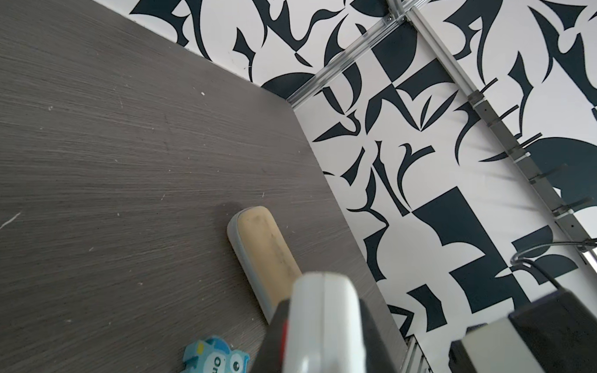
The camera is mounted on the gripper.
Input: Estimate the camera's range to the surface at [221, 80]. In millimeters, please.
Output: About 637 millimeters
Input: Depth reading at the surface at [12, 85], in millimeters?
Output: About 296 millimeters
Input: Tell me if the surface at [287, 215] is farther away than the surface at [126, 153].
Output: Yes
Input: Between the surface at [126, 153] and the surface at [19, 223], what's the distance, in millimeters?
Output: About 126 millimeters
